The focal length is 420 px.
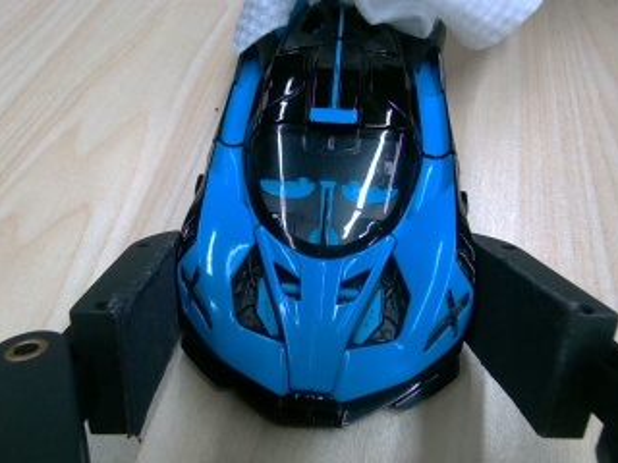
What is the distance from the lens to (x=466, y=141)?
14.3cm

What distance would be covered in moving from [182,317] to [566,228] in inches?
4.34

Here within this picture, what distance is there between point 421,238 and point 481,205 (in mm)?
55

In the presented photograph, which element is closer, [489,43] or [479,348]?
[479,348]

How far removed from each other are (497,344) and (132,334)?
6.5 cm

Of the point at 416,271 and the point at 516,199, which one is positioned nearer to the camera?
the point at 416,271

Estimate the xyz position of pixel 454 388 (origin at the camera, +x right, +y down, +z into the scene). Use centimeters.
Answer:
(3.5, 3.8, 10.2)

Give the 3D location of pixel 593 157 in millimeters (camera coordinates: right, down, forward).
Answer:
(91, -24, 140)

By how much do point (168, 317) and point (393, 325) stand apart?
43 mm

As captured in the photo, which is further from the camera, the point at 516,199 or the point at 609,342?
the point at 516,199

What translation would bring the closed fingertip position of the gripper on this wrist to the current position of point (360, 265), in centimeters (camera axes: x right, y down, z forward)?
(0.7, 0.0, -3.2)

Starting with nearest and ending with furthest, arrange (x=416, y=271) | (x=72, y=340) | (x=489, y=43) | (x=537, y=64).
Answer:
(x=72, y=340) → (x=416, y=271) → (x=489, y=43) → (x=537, y=64)

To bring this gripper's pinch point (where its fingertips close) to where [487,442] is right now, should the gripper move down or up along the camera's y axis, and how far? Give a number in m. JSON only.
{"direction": "down", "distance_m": 0.041}

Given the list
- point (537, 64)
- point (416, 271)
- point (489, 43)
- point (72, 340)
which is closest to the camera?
point (72, 340)

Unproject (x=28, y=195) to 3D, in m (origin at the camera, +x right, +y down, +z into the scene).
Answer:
(-0.092, -0.012, 0.129)

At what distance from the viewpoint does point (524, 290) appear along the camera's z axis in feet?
0.241

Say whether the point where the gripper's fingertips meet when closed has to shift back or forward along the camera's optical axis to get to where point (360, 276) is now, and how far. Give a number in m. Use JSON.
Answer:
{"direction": "back", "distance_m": 0.033}

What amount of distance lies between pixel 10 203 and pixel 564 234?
17.0 centimetres

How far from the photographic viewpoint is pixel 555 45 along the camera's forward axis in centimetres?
17.0

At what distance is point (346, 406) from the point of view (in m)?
0.075

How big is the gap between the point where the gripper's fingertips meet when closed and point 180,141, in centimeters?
6.7

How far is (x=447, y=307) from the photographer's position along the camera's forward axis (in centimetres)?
7.9

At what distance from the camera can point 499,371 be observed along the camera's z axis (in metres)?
0.080

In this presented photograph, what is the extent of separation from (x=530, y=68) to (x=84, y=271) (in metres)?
0.172

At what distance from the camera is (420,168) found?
0.304ft

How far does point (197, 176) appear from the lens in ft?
0.437

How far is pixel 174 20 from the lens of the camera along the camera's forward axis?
179 mm
